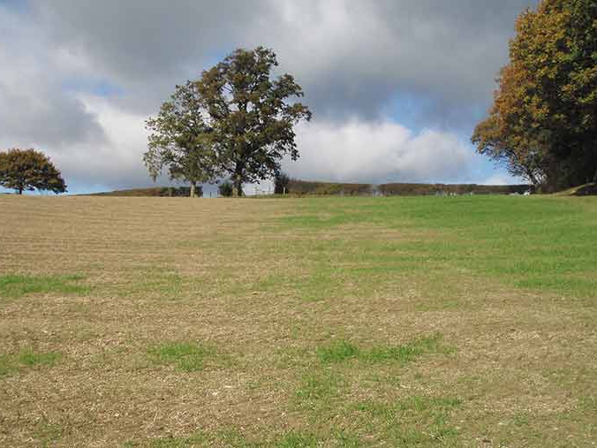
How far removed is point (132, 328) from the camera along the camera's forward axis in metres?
8.90

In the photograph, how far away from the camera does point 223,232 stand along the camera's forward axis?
22.1 metres

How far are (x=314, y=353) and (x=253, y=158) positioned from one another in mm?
45884

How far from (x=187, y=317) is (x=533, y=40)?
2736 cm

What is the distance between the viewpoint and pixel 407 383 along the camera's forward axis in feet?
22.6

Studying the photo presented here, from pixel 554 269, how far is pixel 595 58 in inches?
600

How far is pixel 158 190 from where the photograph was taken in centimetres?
5717

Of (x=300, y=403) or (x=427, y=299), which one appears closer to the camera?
(x=300, y=403)

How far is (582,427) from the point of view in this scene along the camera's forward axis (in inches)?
223

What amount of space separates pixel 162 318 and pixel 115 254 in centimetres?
693

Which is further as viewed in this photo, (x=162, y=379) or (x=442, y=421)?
(x=162, y=379)

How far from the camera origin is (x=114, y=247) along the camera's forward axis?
55.5 ft

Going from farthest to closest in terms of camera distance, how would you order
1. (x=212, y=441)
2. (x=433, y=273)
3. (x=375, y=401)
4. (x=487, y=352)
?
(x=433, y=273) > (x=487, y=352) > (x=375, y=401) > (x=212, y=441)

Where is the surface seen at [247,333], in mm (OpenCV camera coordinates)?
(-847, 1814, 8814)

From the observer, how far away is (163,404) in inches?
242

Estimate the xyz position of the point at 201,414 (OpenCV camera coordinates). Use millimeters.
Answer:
(-1085, 2136, 5919)

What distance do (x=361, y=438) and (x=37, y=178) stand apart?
78707mm

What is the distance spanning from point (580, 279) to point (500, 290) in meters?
2.38

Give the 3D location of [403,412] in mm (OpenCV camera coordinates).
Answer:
(1158, 2095, 6045)

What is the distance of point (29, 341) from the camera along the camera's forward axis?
26.4ft

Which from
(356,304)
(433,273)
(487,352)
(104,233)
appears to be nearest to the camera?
(487,352)

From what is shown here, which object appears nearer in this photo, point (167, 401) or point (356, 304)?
point (167, 401)

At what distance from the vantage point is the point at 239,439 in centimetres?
538
